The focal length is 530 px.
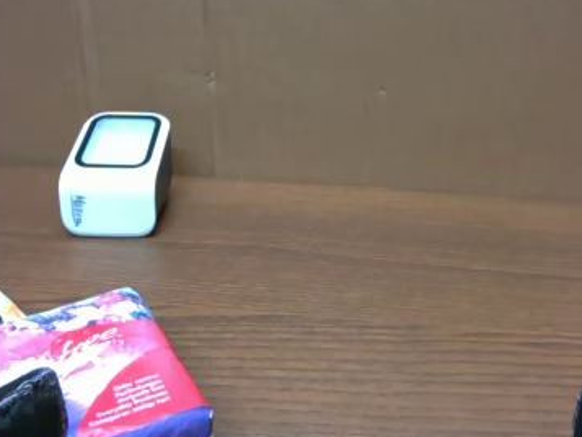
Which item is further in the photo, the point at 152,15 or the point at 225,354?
the point at 152,15

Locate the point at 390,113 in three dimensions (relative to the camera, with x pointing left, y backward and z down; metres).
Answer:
(-0.114, -0.598, -0.120)

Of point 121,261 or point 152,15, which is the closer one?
point 121,261

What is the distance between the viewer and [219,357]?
371 mm

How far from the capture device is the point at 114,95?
2.071ft

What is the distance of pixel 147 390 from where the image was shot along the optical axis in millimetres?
269

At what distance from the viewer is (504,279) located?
46.2 cm

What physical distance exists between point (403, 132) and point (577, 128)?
196mm

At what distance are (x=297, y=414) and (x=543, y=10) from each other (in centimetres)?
46.8

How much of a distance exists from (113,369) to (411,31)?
44.9 cm

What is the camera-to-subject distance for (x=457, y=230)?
0.54 meters

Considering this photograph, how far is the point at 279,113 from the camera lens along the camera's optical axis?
0.61 meters

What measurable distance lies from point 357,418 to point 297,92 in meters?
0.39

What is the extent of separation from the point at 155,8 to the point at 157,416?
0.46 m

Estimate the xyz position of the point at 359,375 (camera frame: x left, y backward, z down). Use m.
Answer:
(-0.046, -0.356, 0.105)

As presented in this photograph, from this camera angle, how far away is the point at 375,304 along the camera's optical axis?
1.403ft

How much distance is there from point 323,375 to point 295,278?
119 millimetres

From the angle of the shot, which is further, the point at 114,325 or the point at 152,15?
the point at 152,15

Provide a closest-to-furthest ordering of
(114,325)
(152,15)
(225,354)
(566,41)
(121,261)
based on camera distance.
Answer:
(114,325) < (225,354) < (121,261) < (566,41) < (152,15)

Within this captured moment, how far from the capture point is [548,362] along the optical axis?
14.50 inches

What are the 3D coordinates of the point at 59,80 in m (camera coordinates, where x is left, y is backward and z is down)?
(0.272, -0.632, -0.163)

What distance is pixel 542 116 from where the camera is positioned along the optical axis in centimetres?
57.8

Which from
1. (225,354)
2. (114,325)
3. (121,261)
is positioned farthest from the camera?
(121,261)
